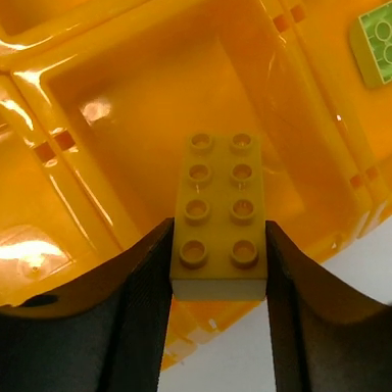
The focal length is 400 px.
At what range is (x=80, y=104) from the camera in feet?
0.782

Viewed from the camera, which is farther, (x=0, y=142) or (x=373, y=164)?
(x=0, y=142)

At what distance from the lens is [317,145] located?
0.205m

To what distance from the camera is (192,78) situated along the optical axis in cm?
25.1

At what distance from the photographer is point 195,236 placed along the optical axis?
0.452 feet

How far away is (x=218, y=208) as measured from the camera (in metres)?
0.144

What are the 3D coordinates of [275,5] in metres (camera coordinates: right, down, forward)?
(0.036, -0.088, 0.178)

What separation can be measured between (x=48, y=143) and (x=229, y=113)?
0.124 metres

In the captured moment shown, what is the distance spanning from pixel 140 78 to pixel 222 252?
149 millimetres

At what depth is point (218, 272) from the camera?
129mm

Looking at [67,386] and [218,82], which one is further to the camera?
[218,82]

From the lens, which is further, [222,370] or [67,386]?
[222,370]

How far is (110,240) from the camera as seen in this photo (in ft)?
0.604

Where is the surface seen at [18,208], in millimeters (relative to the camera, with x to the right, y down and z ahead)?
(-103, 7, 245)

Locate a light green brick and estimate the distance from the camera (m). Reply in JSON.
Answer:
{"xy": [385, 43], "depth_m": 0.248}

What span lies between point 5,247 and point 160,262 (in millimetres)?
163

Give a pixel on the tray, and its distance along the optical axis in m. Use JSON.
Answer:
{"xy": [12, 54], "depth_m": 0.164}

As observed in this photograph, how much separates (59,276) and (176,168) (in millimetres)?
97

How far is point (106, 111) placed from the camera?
244mm
